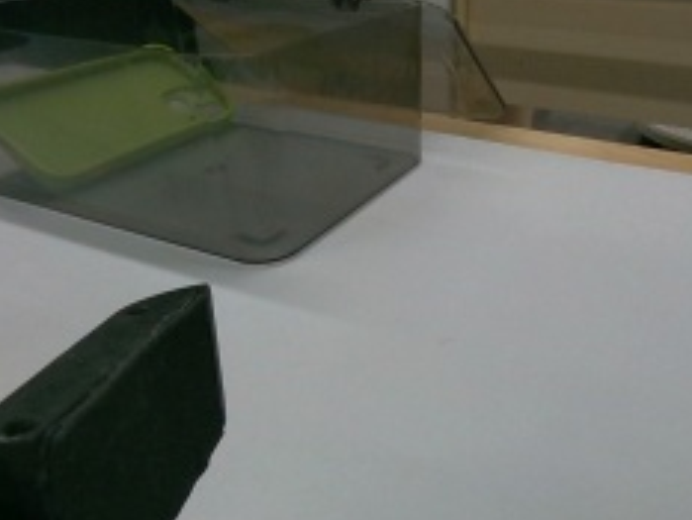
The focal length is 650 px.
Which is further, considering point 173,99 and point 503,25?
point 503,25

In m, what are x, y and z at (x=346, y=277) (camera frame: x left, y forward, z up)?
(-0.001, 0.303, -0.008)

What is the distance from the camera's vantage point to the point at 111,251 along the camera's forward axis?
0.343m

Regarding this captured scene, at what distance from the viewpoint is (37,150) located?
14.34 inches

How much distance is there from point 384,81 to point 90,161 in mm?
154

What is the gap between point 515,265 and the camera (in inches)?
11.78

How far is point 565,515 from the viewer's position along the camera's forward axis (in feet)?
0.582

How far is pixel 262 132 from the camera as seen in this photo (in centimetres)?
28.7

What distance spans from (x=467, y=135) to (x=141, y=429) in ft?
1.485

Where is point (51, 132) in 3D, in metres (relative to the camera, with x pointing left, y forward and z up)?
(0.143, 0.348, 0.063)

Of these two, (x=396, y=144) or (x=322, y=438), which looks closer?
(x=322, y=438)

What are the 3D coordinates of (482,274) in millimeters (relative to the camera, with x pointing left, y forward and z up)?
(-64, 295, -7)

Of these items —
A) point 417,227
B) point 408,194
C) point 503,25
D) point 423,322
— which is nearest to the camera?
point 423,322

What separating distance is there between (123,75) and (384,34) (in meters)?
0.128

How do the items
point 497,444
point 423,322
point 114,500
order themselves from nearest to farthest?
1. point 114,500
2. point 497,444
3. point 423,322

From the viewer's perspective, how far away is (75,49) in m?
0.308

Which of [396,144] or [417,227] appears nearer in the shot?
[417,227]

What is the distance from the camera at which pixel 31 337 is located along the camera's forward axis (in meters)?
0.281

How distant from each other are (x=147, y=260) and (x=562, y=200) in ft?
0.734

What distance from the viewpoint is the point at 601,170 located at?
1.285 ft

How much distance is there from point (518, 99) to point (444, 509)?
1.442m

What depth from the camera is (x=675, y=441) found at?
0.641ft

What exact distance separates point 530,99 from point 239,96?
133.2 cm
